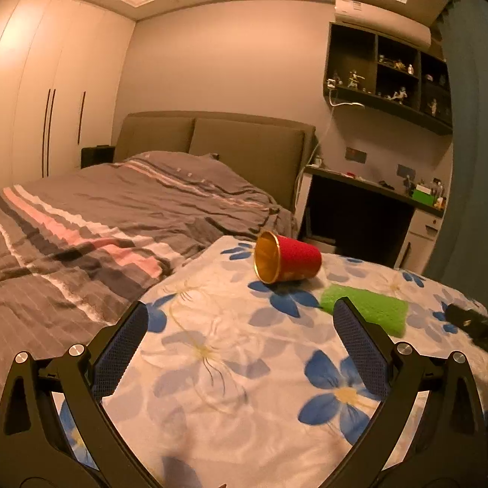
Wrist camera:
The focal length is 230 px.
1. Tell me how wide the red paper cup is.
6.4 centimetres.
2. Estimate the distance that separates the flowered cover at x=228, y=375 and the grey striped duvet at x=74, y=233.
67.8 centimetres.
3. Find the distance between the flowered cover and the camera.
17.0 centimetres.
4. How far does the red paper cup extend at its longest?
10.1 centimetres.
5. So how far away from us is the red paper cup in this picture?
29.1 centimetres.
